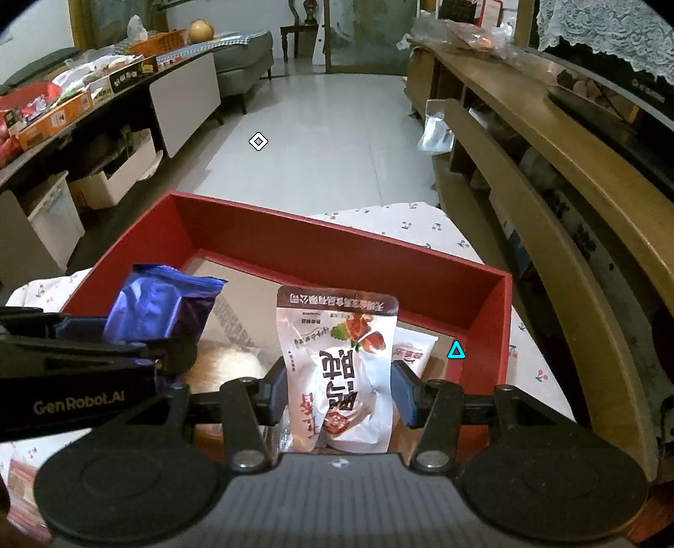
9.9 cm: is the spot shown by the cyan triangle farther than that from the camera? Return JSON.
{"value": true}

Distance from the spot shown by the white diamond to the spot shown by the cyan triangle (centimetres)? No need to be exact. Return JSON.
{"value_cm": 116}

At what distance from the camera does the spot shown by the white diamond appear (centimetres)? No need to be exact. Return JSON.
{"value_cm": 110}

